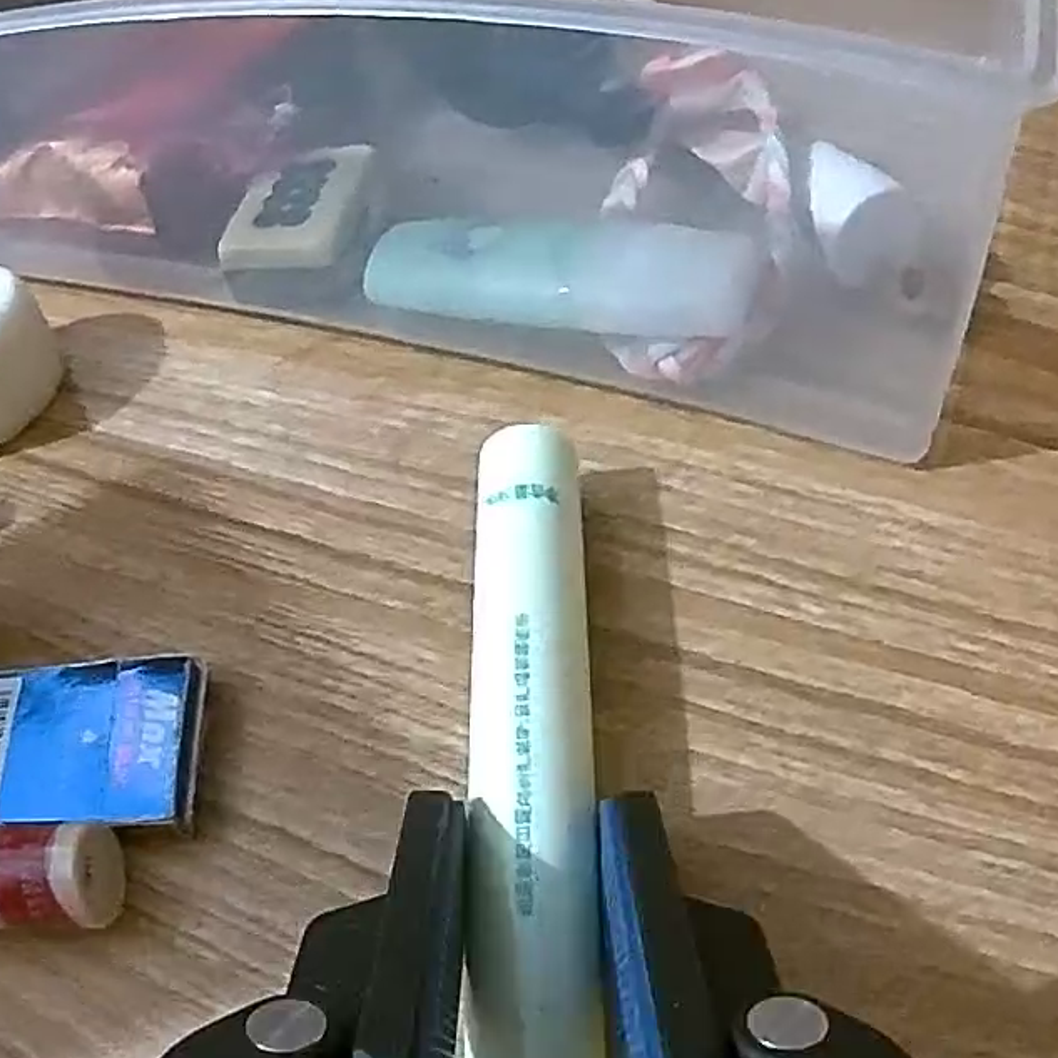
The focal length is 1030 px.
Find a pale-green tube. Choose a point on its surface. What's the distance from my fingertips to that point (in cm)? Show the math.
Where the fingertips would meet: pixel (526, 857), depth ≈ 12.9 cm
Pale-green tube: pixel (525, 736), depth ≈ 12.4 cm
Forward = object depth - fingertip depth = 12.4 - 12.9 = -0.5 cm
Right of the fingertips ≈ 0.0 cm
Down from the fingertips ≈ -1.7 cm
Total distance = sqrt(forward^2 + right^2 + down^2) = sqrt((-0.5)^2 + 0.0^2 + (-1.7)^2) = 1.8 cm
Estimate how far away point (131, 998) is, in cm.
12.5
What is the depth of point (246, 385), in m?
0.192
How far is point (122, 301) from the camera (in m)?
0.216
